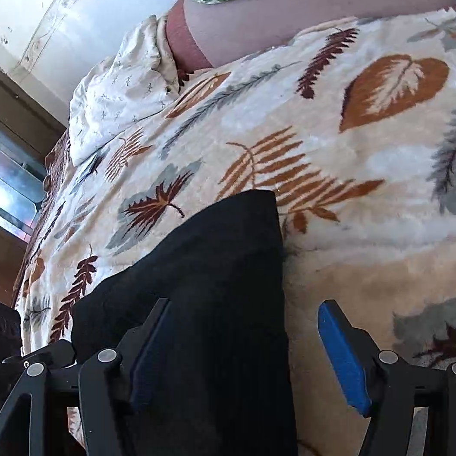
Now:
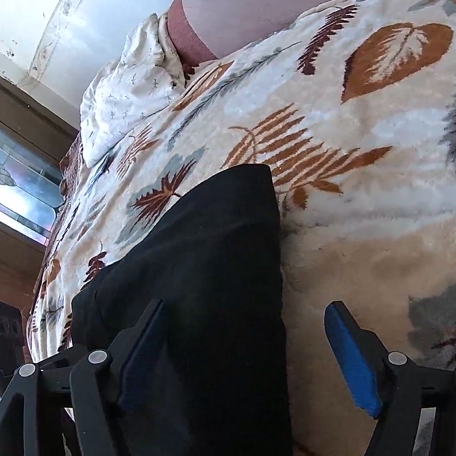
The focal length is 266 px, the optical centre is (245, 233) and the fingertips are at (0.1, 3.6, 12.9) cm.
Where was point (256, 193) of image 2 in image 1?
[262, 219]
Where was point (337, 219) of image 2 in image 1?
[334, 245]
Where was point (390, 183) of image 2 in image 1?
[382, 214]
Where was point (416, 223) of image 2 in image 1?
[402, 252]
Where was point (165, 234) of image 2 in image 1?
[174, 251]
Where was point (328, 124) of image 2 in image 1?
[325, 152]
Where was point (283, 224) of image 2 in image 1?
[285, 246]
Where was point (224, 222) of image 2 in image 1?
[235, 245]
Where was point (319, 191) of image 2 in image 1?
[317, 218]
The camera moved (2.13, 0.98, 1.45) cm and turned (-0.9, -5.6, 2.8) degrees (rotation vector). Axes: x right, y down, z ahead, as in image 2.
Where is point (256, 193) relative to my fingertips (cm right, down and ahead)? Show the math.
In image 1: (262, 219)
Lens distortion: small
Corrected for the turn = (262, 219) rotated by (0.9, 5.6, -2.8) degrees = (288, 213)
Parallax in x = 288 − 256 = 32 px
Pixels from centre = 288 − 245 = 43 px
Depth = (focal length × move right − pixels from centre × move ahead) / parallax = (266 × 2.13 − 43 × 1.45) / 32 = (566.58 − 62.35) / 32 = 504.23 / 32 = 15.8 cm
Right of the camera = (x − centre x) × depth / focal length = (256 − 245) × 15.8 / 266 = 0.7 cm
Down from the camera = (y − centre y) × depth / focal length = (193 − 233) × 15.8 / 266 = -2.4 cm
Offset = (right, down, depth) − fingertips = (0.7, -2.4, 15.8) − (0.1, 3.6, 12.9) = (0.6, -6.0, 2.9) cm
Between the fingers? no
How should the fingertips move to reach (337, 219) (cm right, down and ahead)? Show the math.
In image 1: (334, 245)
Lens distortion: small
Corrected for the turn = (334, 245) rotated by (0.9, 5.6, -2.8) degrees = (364, 236)
Parallax in x = 364 − 337 = 27 px
Pixels from centre = 364 − 245 = 119 px
Depth = (focal length × move right − pixels from centre × move ahead) / parallax = (266 × 2.13 − 119 × 1.45) / 27 = (566.58 − 172.55) / 27 = 394.03 / 27 = 14.6 cm
Right of the camera ≈ 5.3 cm
Down from the camera ≈ -0.8 cm
Offset = (right, down, depth) − fingertips = (5.3, -0.8, 14.6) − (0.1, 3.6, 12.9) = (5.2, -4.4, 1.7) cm
Between the fingers? no
